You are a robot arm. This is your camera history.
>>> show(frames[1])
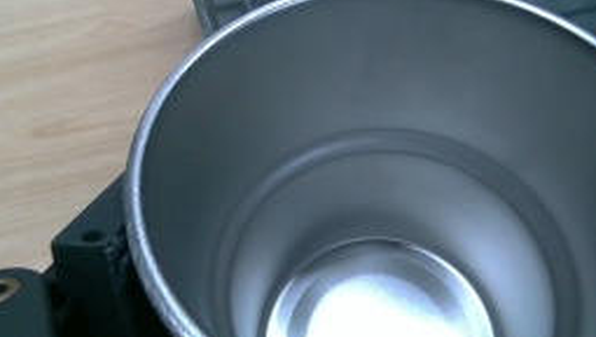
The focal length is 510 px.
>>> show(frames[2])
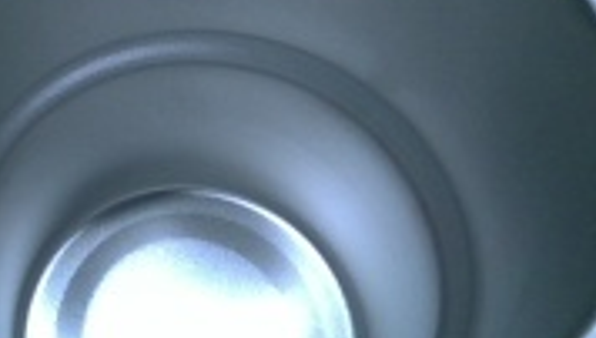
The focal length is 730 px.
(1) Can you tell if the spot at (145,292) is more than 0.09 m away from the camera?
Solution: Yes.
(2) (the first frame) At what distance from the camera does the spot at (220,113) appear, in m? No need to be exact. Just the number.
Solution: 0.09
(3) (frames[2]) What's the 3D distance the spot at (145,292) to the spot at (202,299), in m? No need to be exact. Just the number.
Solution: 0.01
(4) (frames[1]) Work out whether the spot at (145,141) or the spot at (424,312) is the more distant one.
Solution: spot at (424,312)
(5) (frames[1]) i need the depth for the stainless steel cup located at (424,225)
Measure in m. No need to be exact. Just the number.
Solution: 0.13
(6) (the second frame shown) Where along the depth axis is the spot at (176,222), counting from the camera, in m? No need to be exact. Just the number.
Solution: 0.13
